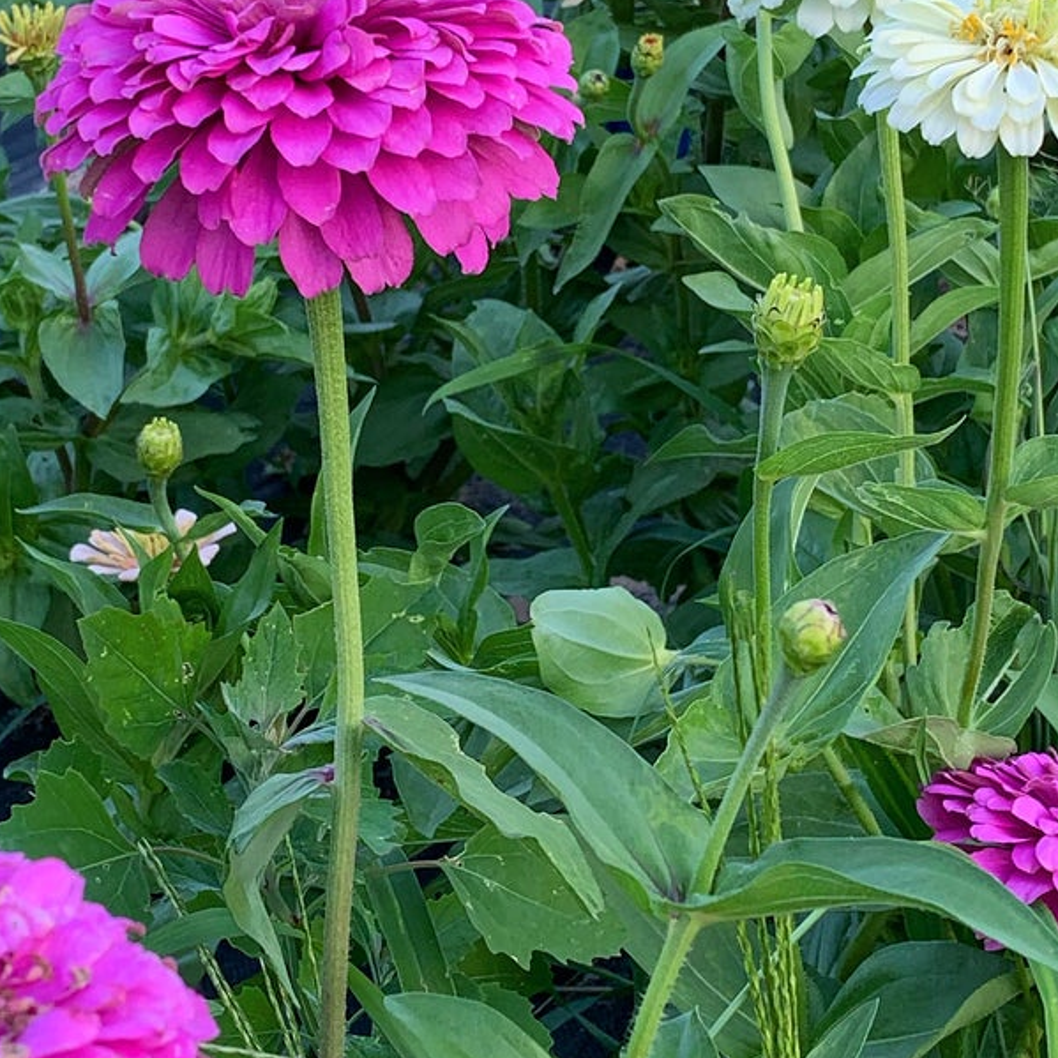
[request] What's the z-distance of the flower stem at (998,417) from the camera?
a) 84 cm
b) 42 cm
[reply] a)
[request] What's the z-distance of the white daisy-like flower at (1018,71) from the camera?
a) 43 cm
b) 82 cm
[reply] b)
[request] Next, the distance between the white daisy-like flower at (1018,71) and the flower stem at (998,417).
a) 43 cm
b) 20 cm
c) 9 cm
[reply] c)
